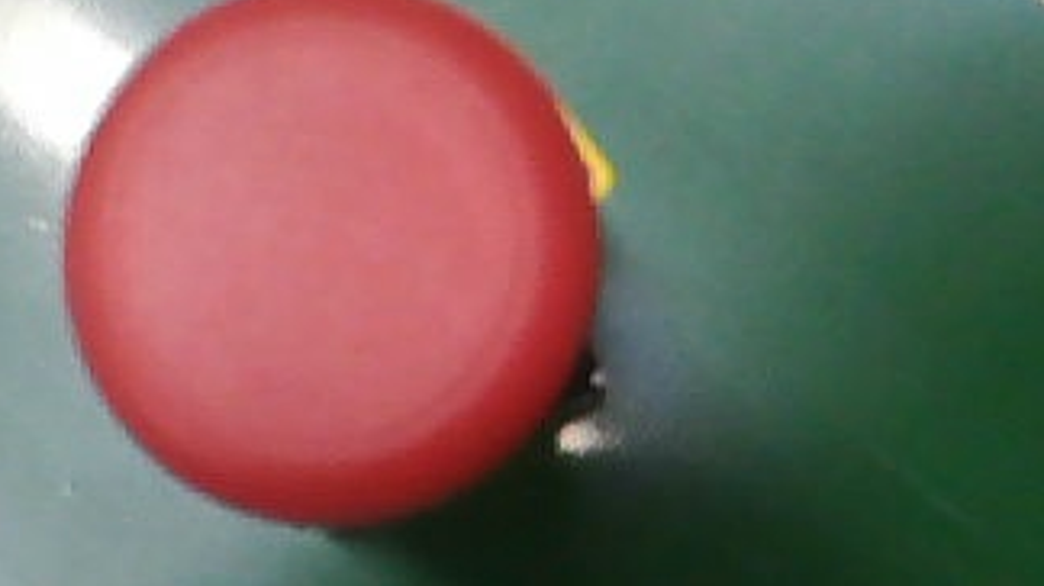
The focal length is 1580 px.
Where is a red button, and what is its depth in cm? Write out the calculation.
Location: (336, 252)
Endpoints: (213, 493), (455, 10)
Span in the image = √((455 - 213)² + (493 - 10)²) = 540 px
Physical span ≈ 3.5 cm
Distance from the camera = focal length · physical span / span in the image = 1580 · 3.5 / 540 = 10.2 cm
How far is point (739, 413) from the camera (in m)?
0.177
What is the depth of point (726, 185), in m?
0.179
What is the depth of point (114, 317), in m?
0.102
